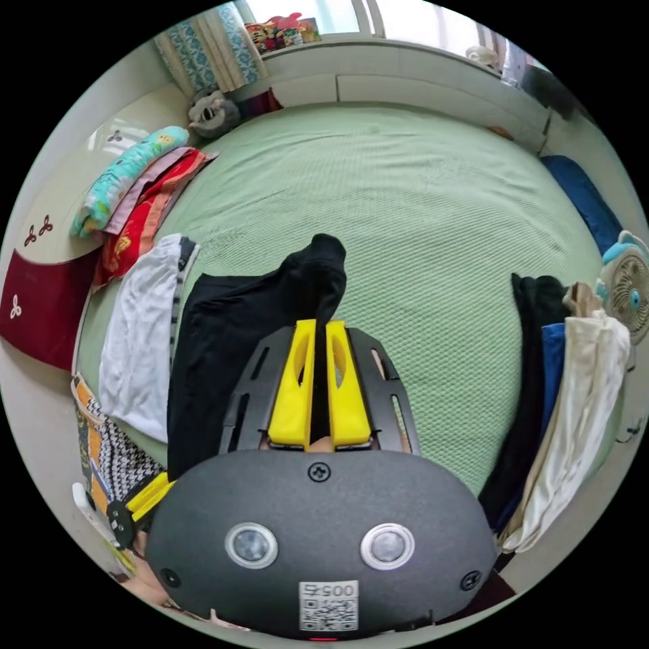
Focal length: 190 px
Where along the depth axis is point (359, 179), counting from the camera? Tell me briefly.
=> Estimated at 11.7 inches.
Is point (427, 210) at a shallower depth than point (220, 228)?
=> yes
which one is more distant point (441, 419) or point (458, 261)
Answer in a sentence.
=> Point (458, 261) is further away.
How far would I have to move to get from point (441, 419) to point (203, 267) in a straight line? Tell me briefly.
=> 16.9 inches or so.
Measured from the camera, is point (468, 307) farther than point (203, 267)?
=> no
How long would a straight line from point (220, 228) to point (458, 261) be? Tell me briefly.
=> About 16.8 inches apart.
